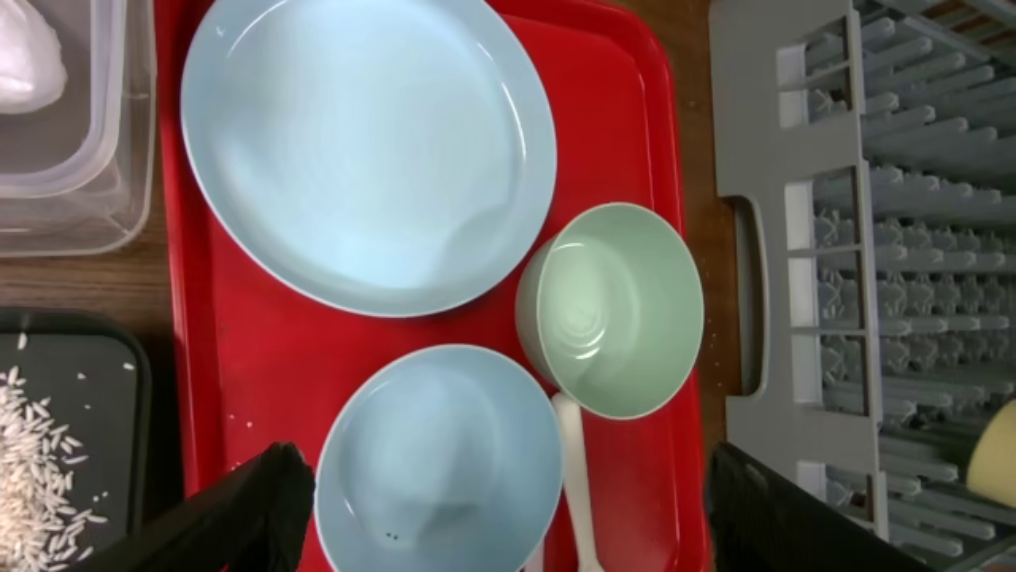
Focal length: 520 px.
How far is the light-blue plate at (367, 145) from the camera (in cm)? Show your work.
Physical span ≈ 18.0 cm
Edge pixels: (189, 158), (556, 158)
Apparent span = 556 − 189 = 367 px
Depth = focal length × physical span / apparent span = 520 × 18.0 / 367 = 25.5 cm
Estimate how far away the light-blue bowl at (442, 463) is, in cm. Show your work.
Physical span ≈ 11.4 cm
Edge pixels: (321, 458), (561, 458)
Apparent span = 561 − 321 = 240 px
Depth = focal length × physical span / apparent span = 520 × 11.4 / 240 = 24.7 cm
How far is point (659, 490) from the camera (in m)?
0.348
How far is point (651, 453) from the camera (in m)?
0.346
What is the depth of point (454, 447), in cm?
27.7
